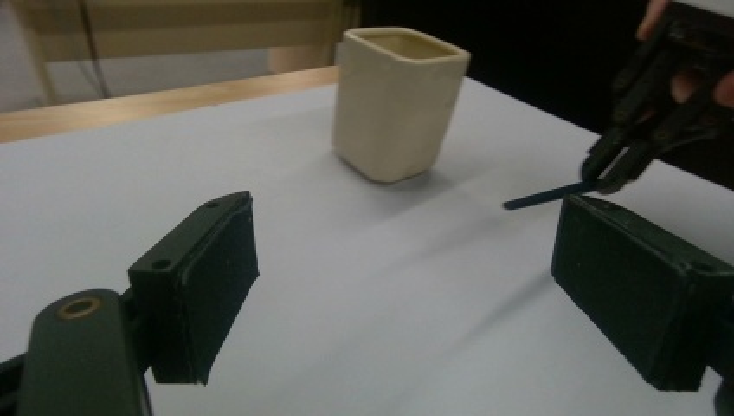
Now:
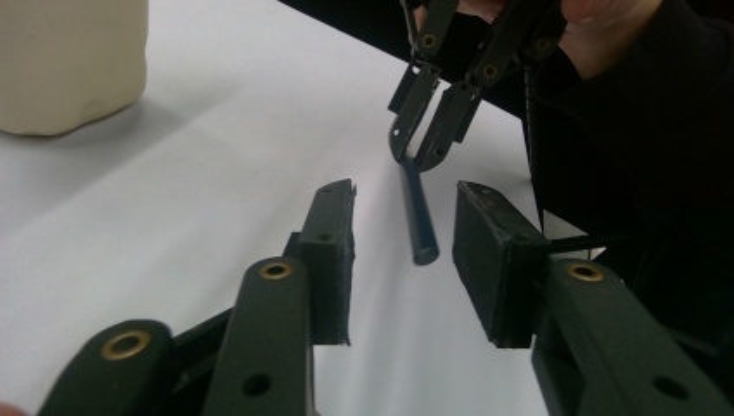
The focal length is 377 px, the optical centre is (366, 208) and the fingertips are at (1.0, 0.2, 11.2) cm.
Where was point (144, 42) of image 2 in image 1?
[444, 135]
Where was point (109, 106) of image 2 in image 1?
[417, 170]
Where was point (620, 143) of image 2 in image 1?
out of view
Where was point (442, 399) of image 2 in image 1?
out of view
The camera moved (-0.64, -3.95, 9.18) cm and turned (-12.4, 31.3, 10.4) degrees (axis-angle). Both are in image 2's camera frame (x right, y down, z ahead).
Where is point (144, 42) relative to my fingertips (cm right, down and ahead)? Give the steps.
Same point in image 1: (444, 135)
Lens distortion: small
Without the rotation = (444, 135) rotated by (12.4, -31.3, -10.4) degrees = (204, 43)
Parallax in x = 204 - 144 = 60 px
Pixels from centre = 204 - 366 = -162 px
Depth = (focal length * move right - pixels from centre * move ahead) / parallax = (377 * (-0.64) - (-162) * 9.18) / 60 = (-241.28 - (-1487.16)) / 60 = 1245.88 / 60 = 20.8 cm
Right of the camera ~ -12.4 cm
Down from the camera ~ -9.3 cm
From the fingertips = (right, down, depth) - fingertips = (-12.4, -9.3, 20.8) - (1.0, 0.2, 11.2) = (-13.4, -9.5, 9.6) cm
Would the fingertips close on that exact spot? no
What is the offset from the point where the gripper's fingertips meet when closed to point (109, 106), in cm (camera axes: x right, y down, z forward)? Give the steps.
Same point in image 1: (417, 170)
Lens distortion: small
Without the rotation = (417, 170) rotated by (12.4, -31.3, -10.4) degrees = (181, 86)
Parallax in x = 181 - 109 = 72 px
Pixels from centre = 181 - 366 = -185 px
Depth = (focal length * move right - pixels from centre * move ahead) / parallax = (377 * (-0.64) - (-185) * 9.18) / 72 = (-241.28 - (-1698.3)) / 72 = 1457.02 / 72 = 20.2 cm
Right of the camera ~ -13.9 cm
Down from the camera ~ -5.5 cm
From the fingertips = (right, down, depth) - fingertips = (-13.9, -5.5, 20.2) - (1.0, 0.2, 11.2) = (-14.9, -5.7, 9.0) cm
Would the fingertips close on that exact spot? no
